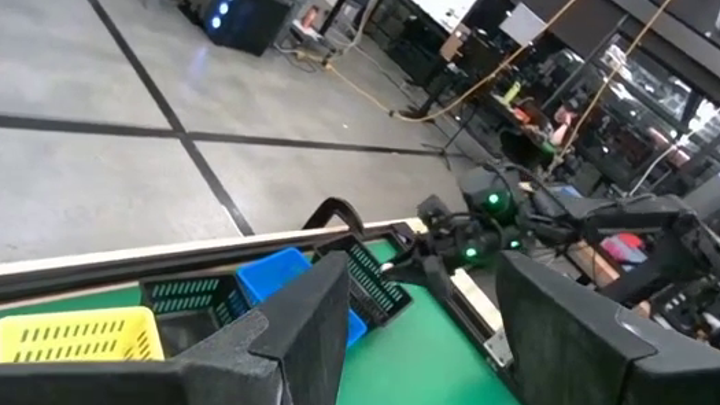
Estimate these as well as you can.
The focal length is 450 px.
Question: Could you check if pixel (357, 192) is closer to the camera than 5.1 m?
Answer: yes

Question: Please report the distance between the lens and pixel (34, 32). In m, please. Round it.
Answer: approximately 2.3 m

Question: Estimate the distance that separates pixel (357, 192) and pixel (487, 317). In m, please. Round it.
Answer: approximately 2.1 m

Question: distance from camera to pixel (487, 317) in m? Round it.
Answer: approximately 0.9 m

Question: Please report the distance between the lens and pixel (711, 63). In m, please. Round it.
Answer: approximately 3.4 m

